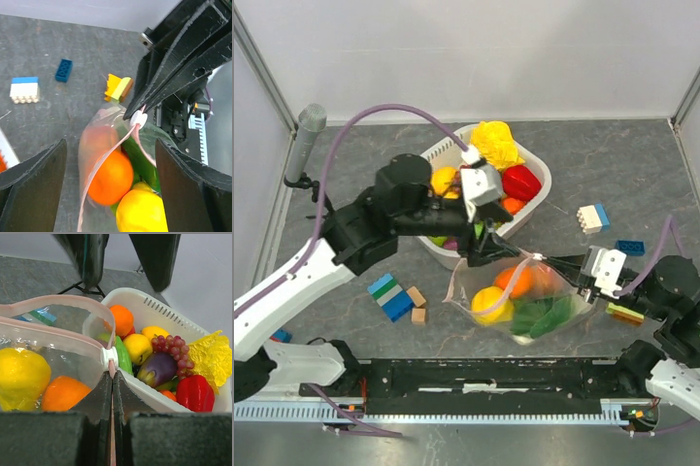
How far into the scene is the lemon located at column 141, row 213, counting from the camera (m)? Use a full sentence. Seen from the camera, the lemon located at column 141, row 213 lies at a depth of 0.253 meters.
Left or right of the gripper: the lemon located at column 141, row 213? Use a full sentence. Measured against the claw, the lemon located at column 141, row 213 lies right.
